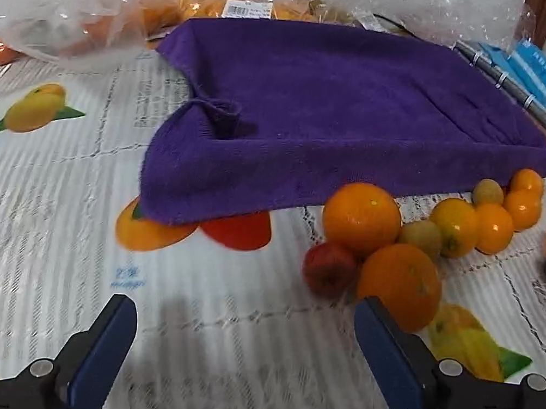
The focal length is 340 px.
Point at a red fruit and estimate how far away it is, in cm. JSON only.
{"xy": [327, 261], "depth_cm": 14.6}
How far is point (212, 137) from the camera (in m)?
0.17
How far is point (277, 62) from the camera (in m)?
0.30
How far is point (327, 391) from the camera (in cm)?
12.0
